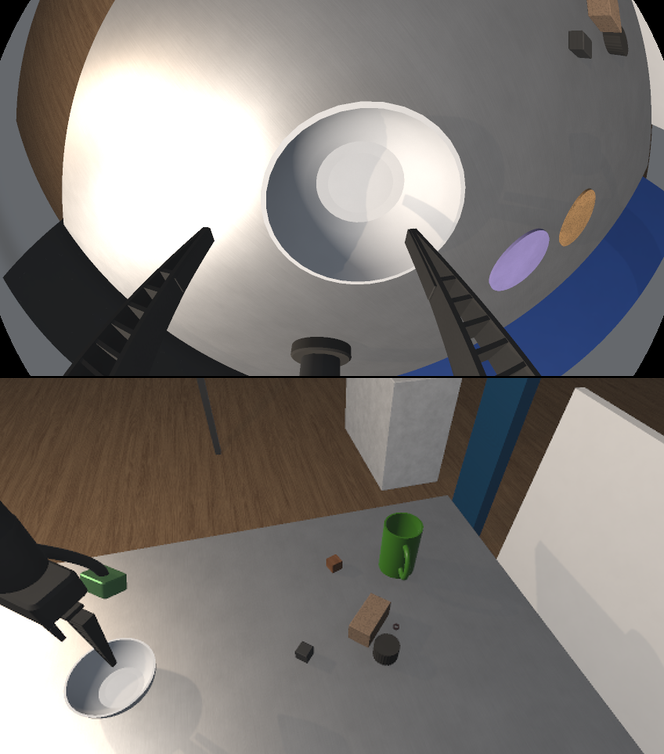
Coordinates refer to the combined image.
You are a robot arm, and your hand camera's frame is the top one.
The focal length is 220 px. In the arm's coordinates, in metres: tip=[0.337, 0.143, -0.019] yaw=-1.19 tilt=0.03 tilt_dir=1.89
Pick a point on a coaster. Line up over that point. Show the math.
Coaster: at (519, 260)
Going straight down, the gripper lands at: (317, 175)
Offset right in the picture ~ 0.239 m
Offset up in the picture ~ -0.105 m
Picture right, in the arm's axes = (cos(yaw), sin(yaw)) = (cos(-1.19), sin(-1.19)) = (0.372, -0.928)
Picture up, in the arm's axes = (-sin(yaw), cos(yaw)) = (0.928, 0.372)
Move = offset right * picture right + offset up * picture up = 0.239 * (0.372, -0.928) + (-0.105) * (0.928, 0.372) = (-0.009, -0.261) m
Goal = tip + move = (0.337, 0.143) + (-0.009, -0.261) = (0.328, -0.118) m
Length of the move = sqrt((-0.009)**2 + (-0.261)**2) = 0.261 m
Lined up before moving (within 0.02 m)? 0.261 >= 0.02, so no
